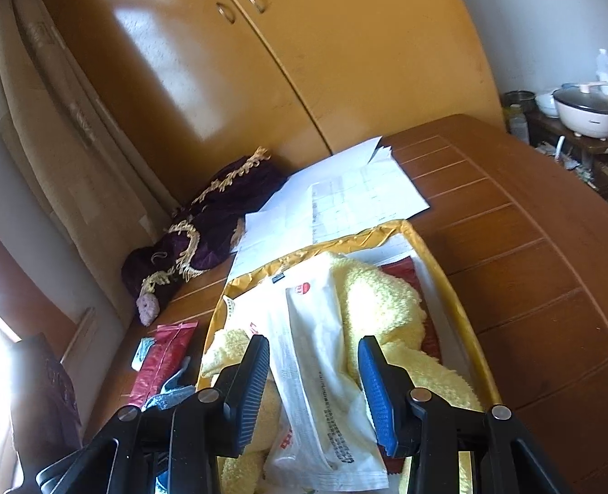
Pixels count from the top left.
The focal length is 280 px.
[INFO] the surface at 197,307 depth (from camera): 38.7 centimetres
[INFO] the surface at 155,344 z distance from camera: 31.4 centimetres
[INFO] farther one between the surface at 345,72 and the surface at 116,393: the surface at 345,72
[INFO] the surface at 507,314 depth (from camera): 15.8 centimetres
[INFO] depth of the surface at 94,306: 44.0 centimetres
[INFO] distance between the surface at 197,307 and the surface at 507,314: 38.2 centimetres
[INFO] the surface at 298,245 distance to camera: 36.5 centimetres
